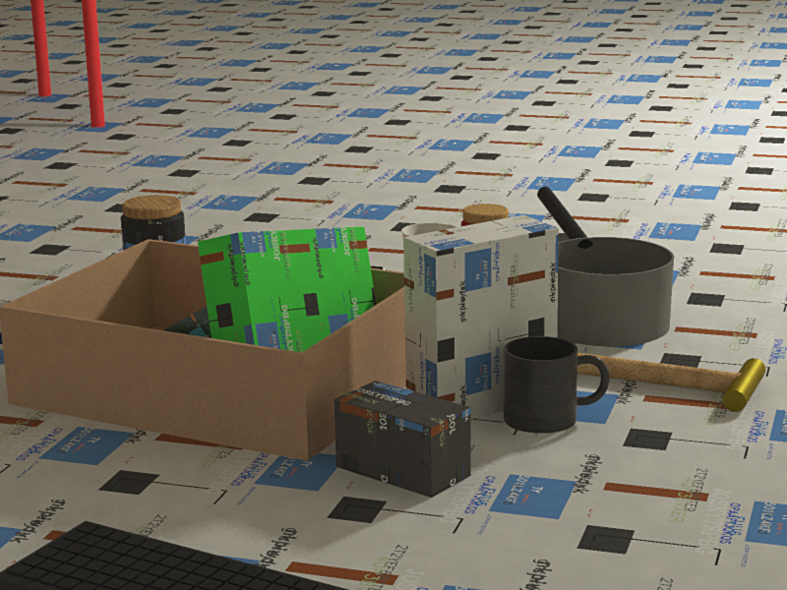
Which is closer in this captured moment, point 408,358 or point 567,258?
point 408,358

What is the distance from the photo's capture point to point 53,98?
3.66 metres

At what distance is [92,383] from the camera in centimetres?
185.8

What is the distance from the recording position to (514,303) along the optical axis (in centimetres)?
184.5

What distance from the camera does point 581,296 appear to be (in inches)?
81.19

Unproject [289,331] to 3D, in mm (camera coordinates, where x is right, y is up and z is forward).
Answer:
(-116, -41, 1842)

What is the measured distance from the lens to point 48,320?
1860 millimetres

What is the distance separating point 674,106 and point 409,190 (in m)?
0.86

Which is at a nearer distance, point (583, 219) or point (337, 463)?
point (337, 463)

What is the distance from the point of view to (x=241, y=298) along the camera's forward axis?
1.80 meters

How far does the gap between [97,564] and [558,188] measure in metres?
1.50

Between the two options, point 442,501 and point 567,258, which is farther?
point 567,258

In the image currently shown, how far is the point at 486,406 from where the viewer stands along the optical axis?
1.86 metres

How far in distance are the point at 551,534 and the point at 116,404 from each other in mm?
546

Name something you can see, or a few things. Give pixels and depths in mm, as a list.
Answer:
- mug [545, 383]: 1796 mm
- hammer [687, 377]: 1919 mm

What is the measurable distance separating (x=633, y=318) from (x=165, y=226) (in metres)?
0.65

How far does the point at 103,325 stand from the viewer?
1.83 meters

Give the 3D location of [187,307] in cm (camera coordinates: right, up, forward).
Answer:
(-26.7, -1.6, 213.9)
